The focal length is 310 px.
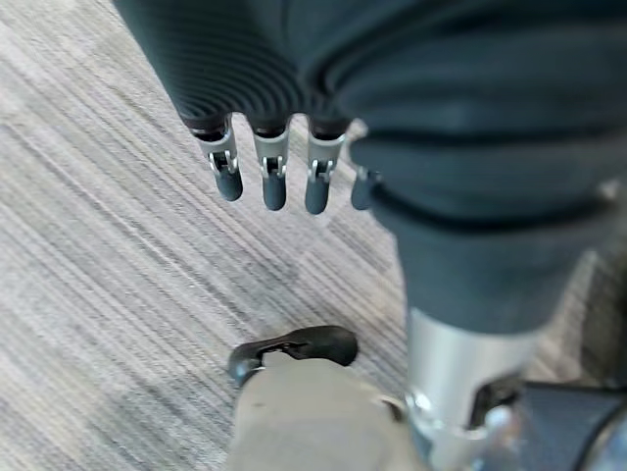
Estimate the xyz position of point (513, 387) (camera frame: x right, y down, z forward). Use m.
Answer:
(0.044, 0.031, 0.070)

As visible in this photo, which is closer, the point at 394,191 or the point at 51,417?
the point at 394,191

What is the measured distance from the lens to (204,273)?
0.446 meters

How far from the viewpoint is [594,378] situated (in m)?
0.490

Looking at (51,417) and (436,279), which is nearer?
(436,279)

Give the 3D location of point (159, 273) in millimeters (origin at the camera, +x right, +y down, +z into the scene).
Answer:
(-229, 28, 439)

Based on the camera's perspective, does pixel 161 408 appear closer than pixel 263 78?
No

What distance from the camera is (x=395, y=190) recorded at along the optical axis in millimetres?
60

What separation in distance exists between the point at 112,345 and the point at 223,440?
198 mm

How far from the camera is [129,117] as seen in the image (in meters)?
0.462

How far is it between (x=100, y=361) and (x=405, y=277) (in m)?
0.485

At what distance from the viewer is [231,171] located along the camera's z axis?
6.63 inches

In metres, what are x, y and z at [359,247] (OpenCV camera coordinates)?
(0.062, -0.009, 0.478)

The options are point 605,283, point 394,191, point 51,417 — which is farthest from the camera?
point 605,283

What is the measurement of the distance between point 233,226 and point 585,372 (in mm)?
602

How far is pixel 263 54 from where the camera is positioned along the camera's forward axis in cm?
6.2

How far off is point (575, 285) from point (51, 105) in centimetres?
86.8

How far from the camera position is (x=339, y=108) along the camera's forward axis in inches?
2.57

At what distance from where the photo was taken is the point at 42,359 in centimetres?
40.4

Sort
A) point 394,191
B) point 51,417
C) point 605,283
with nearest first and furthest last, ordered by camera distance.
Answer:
point 394,191 < point 51,417 < point 605,283

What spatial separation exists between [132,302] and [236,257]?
0.501 feet

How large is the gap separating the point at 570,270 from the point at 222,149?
142 millimetres

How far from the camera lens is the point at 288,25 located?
5.2 centimetres
